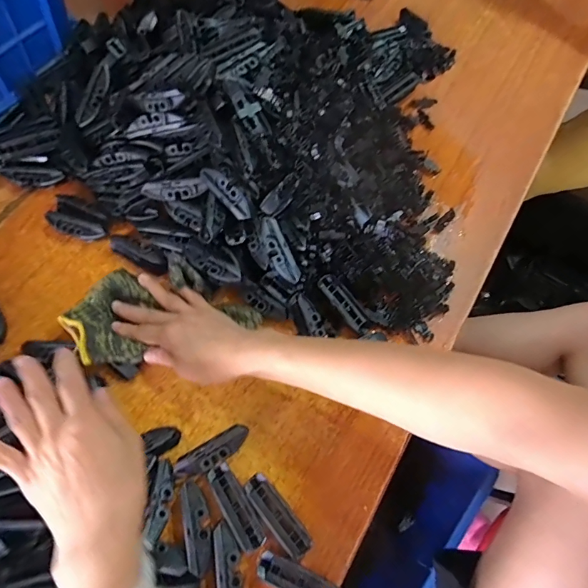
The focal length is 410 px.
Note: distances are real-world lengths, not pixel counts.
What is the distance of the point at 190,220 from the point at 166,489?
10.29 inches

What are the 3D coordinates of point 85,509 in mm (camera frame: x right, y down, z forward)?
(-129, 134, 256)

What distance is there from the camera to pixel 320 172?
42.8 centimetres

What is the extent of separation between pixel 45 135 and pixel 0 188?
0.084 metres

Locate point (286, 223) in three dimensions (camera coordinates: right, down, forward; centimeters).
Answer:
(-0.8, -7.2, 42.2)

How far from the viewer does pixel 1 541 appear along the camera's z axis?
314mm

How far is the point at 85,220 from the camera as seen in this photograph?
17.90 inches

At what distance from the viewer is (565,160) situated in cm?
76.5

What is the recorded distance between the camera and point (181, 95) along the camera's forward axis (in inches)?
16.98

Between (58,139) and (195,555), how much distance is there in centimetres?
46.8

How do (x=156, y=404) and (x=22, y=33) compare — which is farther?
(x=22, y=33)

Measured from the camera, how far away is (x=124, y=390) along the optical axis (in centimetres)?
39.6

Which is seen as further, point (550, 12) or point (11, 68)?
point (550, 12)

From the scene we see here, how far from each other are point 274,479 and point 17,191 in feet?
1.461

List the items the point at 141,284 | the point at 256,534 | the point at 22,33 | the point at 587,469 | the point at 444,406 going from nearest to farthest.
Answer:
the point at 587,469 → the point at 444,406 → the point at 256,534 → the point at 141,284 → the point at 22,33

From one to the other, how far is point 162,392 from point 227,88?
1.071 ft

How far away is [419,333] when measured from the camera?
43.2 cm

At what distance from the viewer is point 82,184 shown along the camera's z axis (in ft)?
1.610

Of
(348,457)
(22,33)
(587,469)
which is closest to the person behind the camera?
(587,469)

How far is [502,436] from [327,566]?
193 millimetres

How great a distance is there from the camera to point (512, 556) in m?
0.359

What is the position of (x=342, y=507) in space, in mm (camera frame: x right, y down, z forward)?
(44, 190, 366)

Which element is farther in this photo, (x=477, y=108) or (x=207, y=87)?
(x=477, y=108)
